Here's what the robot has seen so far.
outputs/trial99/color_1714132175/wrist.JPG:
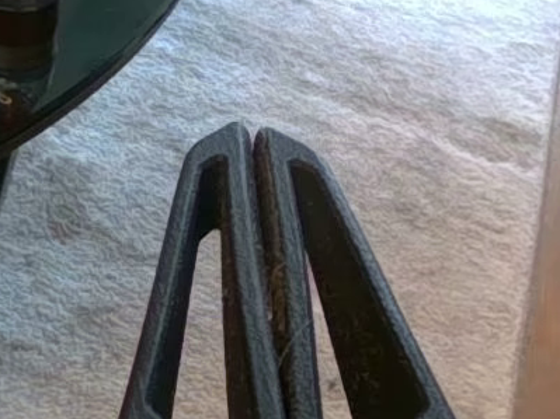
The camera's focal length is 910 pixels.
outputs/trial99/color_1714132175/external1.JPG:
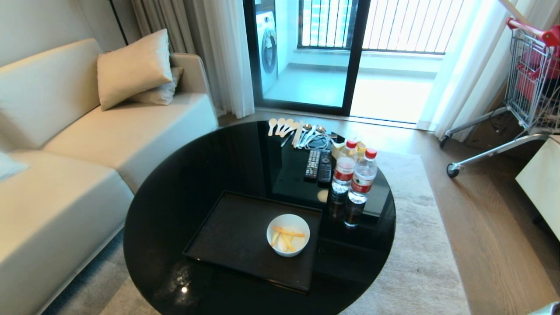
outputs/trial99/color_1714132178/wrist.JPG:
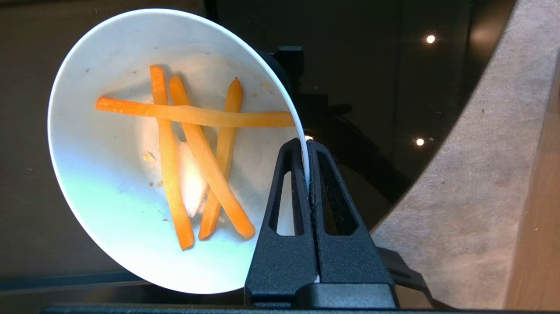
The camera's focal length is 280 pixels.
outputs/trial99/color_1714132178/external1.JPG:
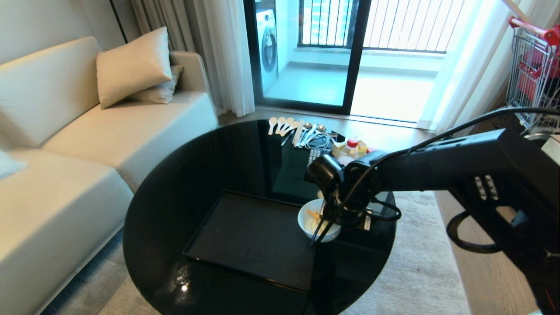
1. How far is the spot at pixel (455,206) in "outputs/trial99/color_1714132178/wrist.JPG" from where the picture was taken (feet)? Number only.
2.4
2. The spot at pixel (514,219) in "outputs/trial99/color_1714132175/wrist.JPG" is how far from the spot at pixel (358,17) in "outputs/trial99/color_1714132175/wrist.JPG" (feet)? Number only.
1.3
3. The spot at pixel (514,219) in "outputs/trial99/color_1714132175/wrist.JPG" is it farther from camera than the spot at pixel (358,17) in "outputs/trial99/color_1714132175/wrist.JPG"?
No
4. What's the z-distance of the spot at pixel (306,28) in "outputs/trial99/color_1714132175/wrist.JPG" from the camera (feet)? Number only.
4.2
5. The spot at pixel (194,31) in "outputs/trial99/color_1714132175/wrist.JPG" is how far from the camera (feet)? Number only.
4.0
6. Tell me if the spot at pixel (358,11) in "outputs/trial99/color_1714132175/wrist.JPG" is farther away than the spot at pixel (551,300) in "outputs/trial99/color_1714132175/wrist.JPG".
Yes
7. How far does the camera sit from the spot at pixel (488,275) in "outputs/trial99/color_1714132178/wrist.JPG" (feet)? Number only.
2.6
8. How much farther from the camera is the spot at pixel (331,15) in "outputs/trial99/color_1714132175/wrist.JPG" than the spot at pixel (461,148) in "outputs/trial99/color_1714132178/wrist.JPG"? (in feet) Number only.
2.1
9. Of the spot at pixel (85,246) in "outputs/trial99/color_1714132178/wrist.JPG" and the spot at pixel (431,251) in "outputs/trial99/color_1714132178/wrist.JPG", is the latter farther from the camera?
Yes
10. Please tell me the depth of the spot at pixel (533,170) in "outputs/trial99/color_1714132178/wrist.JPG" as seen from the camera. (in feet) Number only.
2.2
